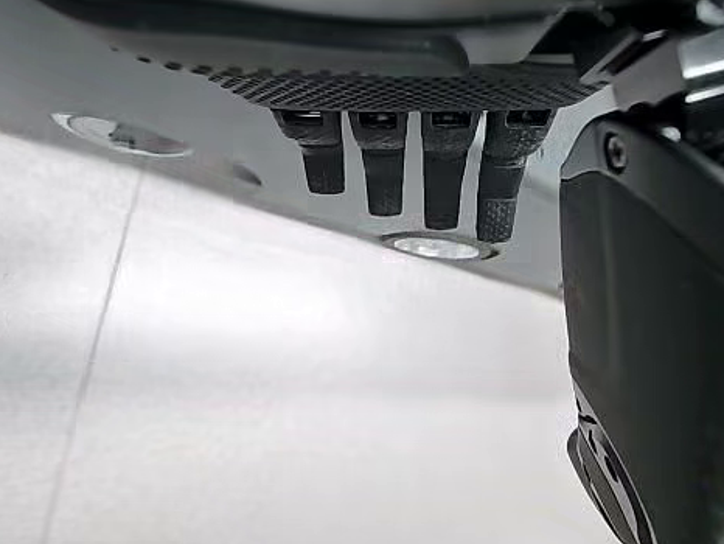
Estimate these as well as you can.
So how far away from us is point (647, 333) in this picture? Answer in m. Tell me briefly.
From where the picture was taken, point (647, 333) is about 0.070 m away.
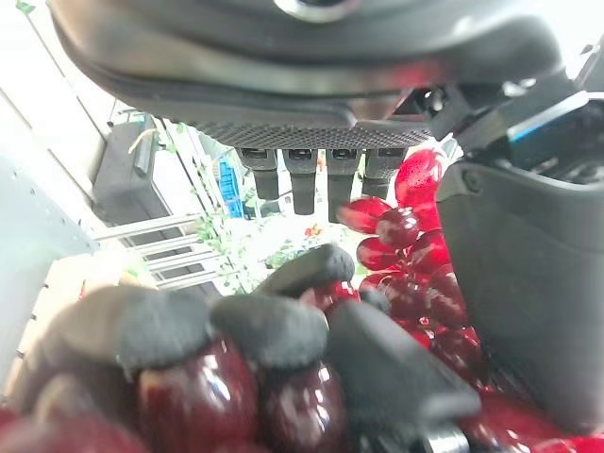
So how far away from us is point (269, 394) in this picture? Answer in m. Tell me briefly.
From where the picture was taken, point (269, 394) is about 0.067 m away.
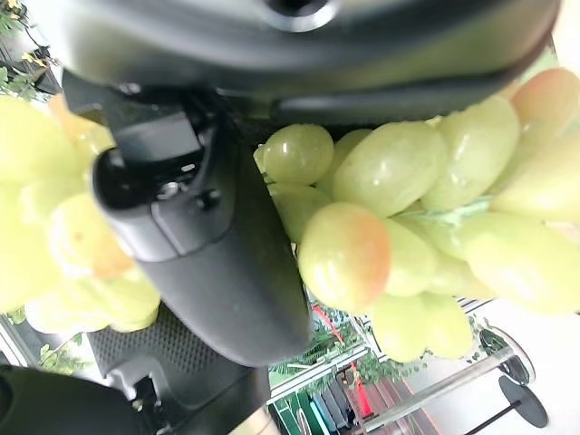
So how far away from us is point (576, 258) in this picture? Answer in m. Tell me briefly.
From where the picture was taken, point (576, 258) is about 0.074 m away.
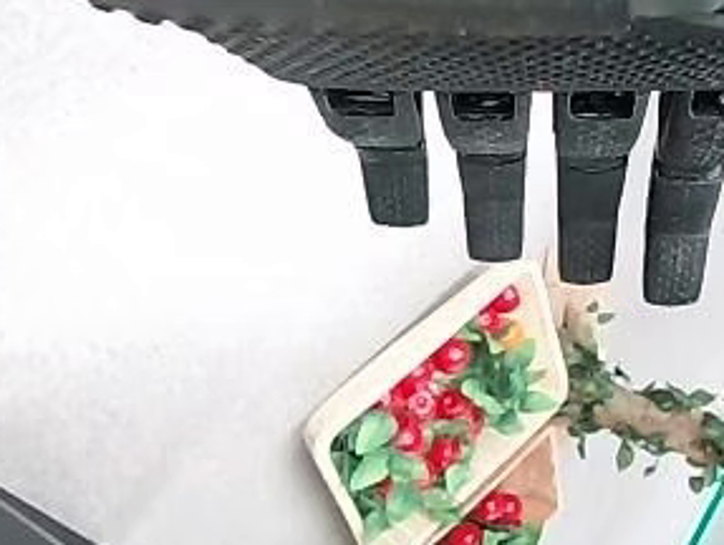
So how far away from us is point (107, 46) in this picture? Answer in m. Tell me briefly.
From where the picture was taken, point (107, 46) is about 0.723 m away.
